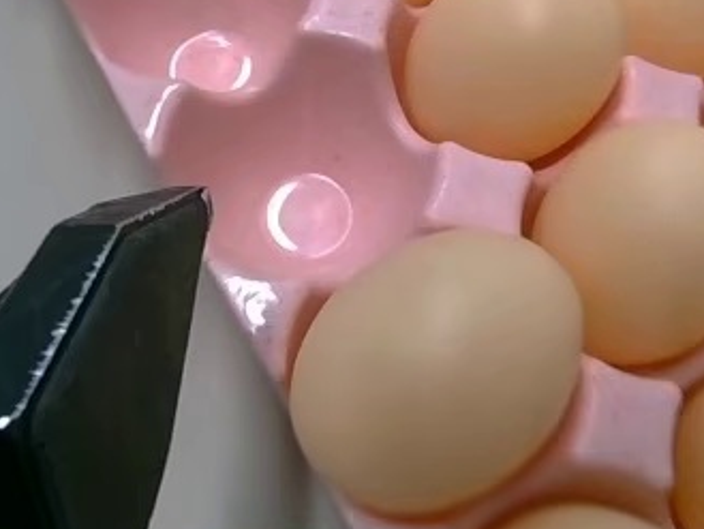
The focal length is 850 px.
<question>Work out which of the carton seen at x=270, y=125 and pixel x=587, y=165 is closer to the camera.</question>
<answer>pixel x=587, y=165</answer>
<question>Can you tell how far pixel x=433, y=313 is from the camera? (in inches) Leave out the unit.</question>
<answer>5.0</answer>
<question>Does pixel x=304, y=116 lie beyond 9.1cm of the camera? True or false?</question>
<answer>true</answer>
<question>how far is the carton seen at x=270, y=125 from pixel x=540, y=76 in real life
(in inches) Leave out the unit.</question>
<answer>2.2</answer>
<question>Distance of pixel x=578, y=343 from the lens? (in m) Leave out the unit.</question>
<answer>0.134</answer>
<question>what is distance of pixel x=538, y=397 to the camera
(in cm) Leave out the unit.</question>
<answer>12.8</answer>
